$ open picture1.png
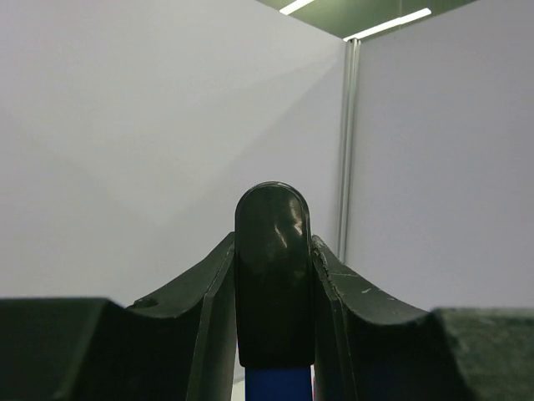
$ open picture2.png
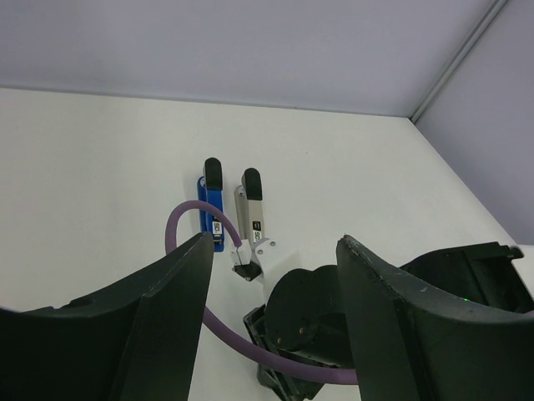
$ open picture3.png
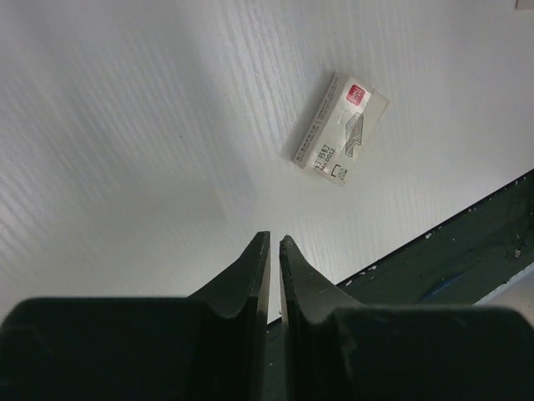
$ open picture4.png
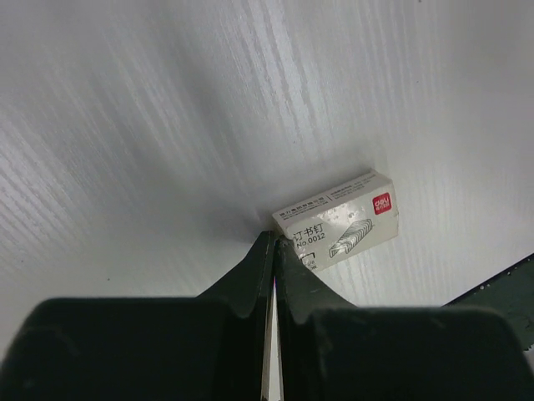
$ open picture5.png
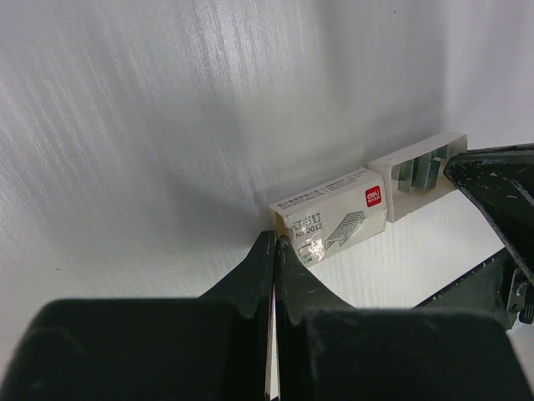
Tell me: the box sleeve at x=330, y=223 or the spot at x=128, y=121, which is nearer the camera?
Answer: the spot at x=128, y=121
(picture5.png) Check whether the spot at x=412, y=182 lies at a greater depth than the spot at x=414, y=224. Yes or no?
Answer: no
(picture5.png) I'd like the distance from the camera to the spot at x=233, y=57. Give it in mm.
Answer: 113 millimetres
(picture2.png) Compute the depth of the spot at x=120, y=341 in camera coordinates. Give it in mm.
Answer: 64 millimetres
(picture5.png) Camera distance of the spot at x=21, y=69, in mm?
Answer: 89 millimetres
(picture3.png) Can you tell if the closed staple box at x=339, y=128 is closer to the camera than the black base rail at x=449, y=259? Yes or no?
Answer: yes
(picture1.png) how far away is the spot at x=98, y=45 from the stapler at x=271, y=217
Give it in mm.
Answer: 596 millimetres
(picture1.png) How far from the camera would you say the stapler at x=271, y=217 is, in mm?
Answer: 106 millimetres
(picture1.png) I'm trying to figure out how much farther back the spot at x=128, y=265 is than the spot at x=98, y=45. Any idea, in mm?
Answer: 89 millimetres
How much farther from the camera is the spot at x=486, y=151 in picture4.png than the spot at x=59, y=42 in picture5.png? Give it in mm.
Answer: 82 millimetres
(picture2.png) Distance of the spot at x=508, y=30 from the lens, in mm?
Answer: 798 millimetres
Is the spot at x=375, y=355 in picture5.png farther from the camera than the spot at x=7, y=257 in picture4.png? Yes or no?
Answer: no
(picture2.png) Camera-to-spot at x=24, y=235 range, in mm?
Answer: 424 millimetres
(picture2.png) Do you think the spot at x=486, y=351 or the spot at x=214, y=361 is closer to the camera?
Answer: the spot at x=486, y=351
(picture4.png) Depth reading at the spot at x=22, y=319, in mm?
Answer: 128 millimetres
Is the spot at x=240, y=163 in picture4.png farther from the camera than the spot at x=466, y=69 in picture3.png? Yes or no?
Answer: no
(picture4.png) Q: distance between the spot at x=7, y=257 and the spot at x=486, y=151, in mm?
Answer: 222 millimetres
